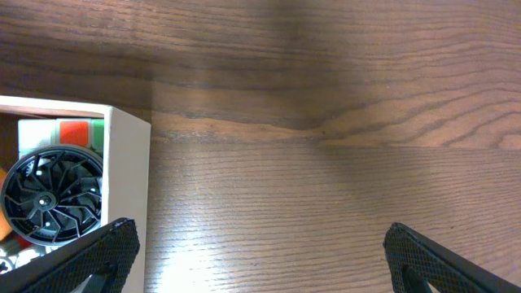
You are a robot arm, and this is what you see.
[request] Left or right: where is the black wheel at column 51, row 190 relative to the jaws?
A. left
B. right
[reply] A.
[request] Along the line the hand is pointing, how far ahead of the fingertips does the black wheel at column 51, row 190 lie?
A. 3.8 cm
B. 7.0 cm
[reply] A.
